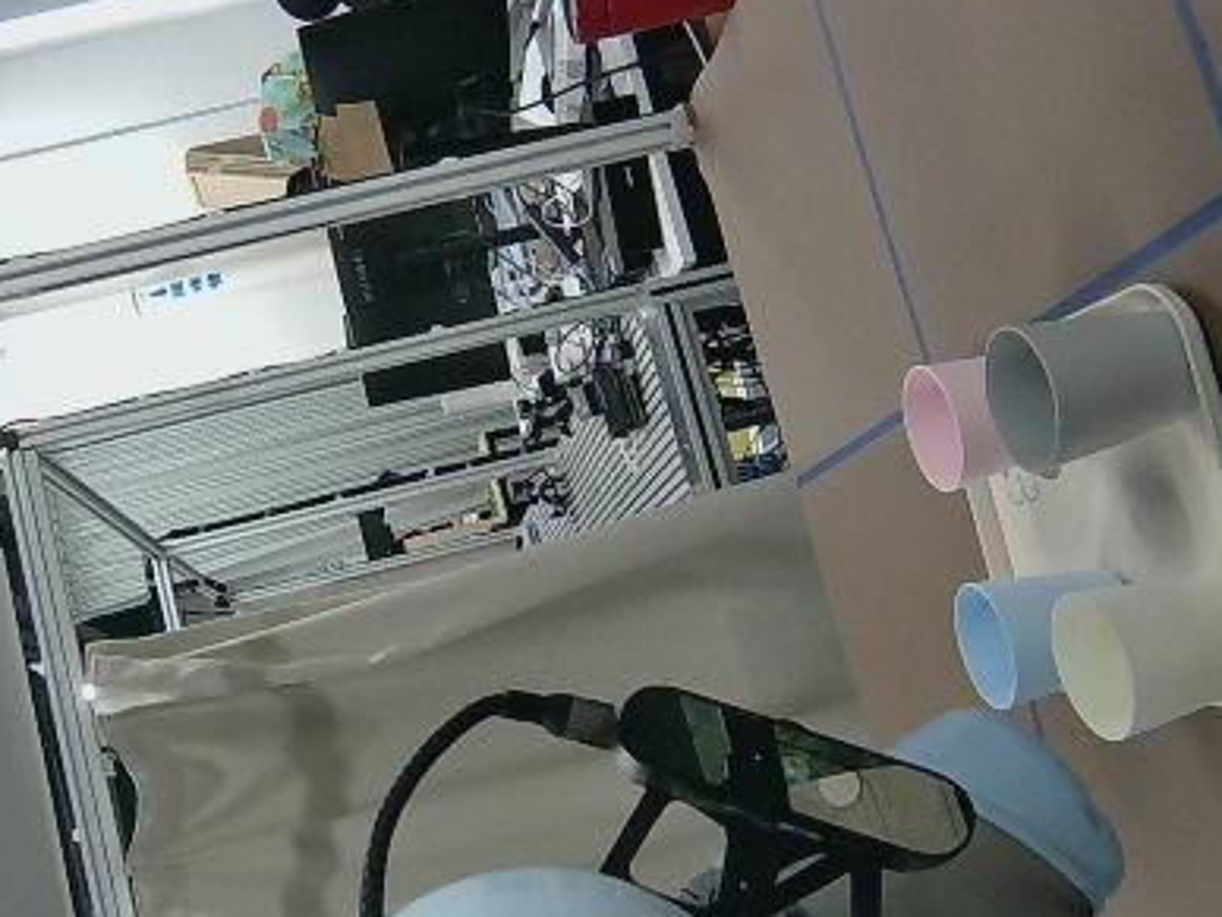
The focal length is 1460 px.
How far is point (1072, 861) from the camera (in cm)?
48.2
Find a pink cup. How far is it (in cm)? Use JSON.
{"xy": [955, 442], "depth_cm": 82.3}
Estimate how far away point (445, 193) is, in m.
1.47
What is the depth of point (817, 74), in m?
1.13
